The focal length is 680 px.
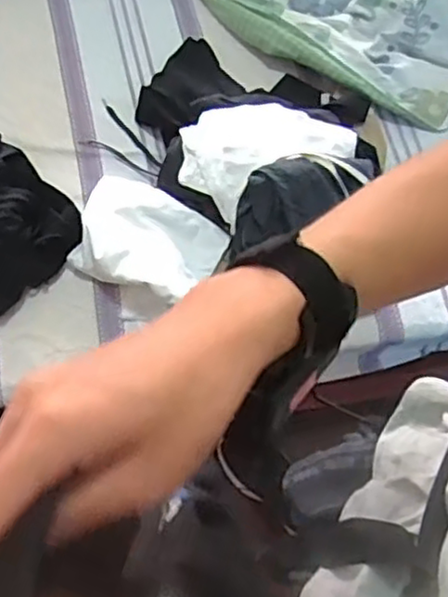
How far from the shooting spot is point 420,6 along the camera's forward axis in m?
1.24

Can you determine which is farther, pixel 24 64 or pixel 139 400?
pixel 24 64

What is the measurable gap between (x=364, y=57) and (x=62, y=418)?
3.792 ft

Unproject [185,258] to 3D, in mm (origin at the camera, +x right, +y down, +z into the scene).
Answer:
(-64, -66, 1068)

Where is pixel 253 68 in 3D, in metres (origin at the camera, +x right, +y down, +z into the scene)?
(0.056, -0.443, 1.271)

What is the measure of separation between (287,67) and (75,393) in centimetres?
112.4

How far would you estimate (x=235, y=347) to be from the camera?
0.969ft

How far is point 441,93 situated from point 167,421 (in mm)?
1183

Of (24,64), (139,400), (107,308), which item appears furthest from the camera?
(24,64)

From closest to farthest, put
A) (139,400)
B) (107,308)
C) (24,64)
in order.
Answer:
(139,400), (107,308), (24,64)

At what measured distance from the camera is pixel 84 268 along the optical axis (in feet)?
3.51

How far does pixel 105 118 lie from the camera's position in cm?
121.5

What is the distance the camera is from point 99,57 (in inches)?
49.25

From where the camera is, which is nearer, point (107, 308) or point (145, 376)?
point (145, 376)

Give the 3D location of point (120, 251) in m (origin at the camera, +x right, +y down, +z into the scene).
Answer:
(-0.169, -0.076, 1.075)

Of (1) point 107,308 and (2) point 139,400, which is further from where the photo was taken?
(1) point 107,308

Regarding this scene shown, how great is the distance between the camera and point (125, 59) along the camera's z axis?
125.0 centimetres

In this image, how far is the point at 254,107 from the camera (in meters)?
1.08

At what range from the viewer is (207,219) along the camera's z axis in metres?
1.09

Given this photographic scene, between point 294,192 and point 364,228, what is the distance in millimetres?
672

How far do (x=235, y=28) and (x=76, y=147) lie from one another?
1.308 ft

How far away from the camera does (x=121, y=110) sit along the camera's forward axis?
1.22 meters

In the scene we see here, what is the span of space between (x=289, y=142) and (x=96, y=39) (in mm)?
484
